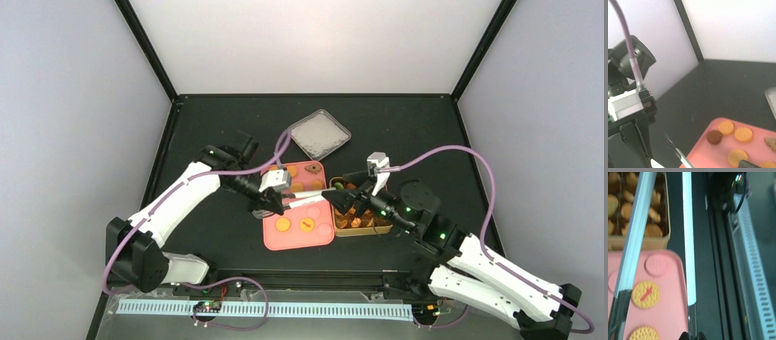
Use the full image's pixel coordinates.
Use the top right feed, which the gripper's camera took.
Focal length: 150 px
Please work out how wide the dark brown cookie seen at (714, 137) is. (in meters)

0.045

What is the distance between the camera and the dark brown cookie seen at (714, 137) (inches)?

17.2

